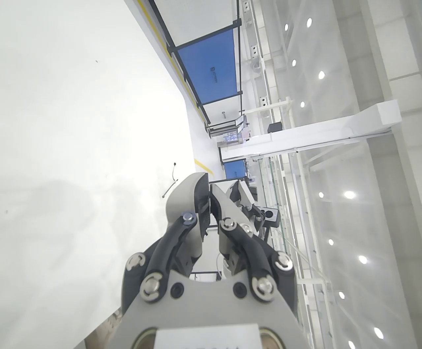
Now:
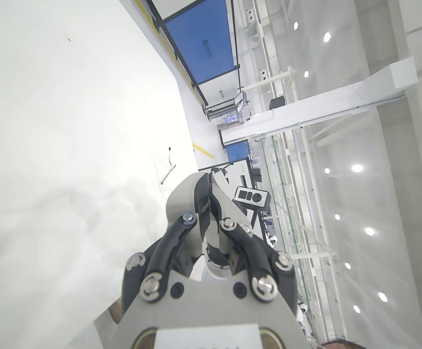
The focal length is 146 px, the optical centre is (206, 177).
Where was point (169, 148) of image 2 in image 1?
[174, 164]
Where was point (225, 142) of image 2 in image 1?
[223, 159]
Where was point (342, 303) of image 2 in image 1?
[336, 338]
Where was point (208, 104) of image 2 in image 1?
[210, 123]
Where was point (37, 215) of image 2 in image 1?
[43, 222]
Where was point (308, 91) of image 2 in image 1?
[304, 119]
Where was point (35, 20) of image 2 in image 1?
[72, 45]
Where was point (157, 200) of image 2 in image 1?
[158, 213]
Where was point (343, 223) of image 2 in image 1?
[336, 249]
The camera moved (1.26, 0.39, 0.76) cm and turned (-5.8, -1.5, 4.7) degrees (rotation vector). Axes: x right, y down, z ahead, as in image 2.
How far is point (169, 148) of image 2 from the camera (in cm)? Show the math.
In image 1: (174, 164)
Lens distortion: small
With the camera's turn undone = (174, 164) rotated by (5.8, 1.5, -4.7) degrees = (176, 152)
Shift in x = 176 - 169 = 7 px, too small to triangulate
Estimated depth ~ 40.1 cm
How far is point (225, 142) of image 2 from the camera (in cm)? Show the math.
In image 1: (223, 159)
Lens distortion: small
With the camera's turn undone = (223, 159) rotated by (5.8, 1.5, -4.7) degrees = (225, 142)
Shift in x = 225 - 225 = 0 px, too small to triangulate
Estimated depth ~ 353.5 cm
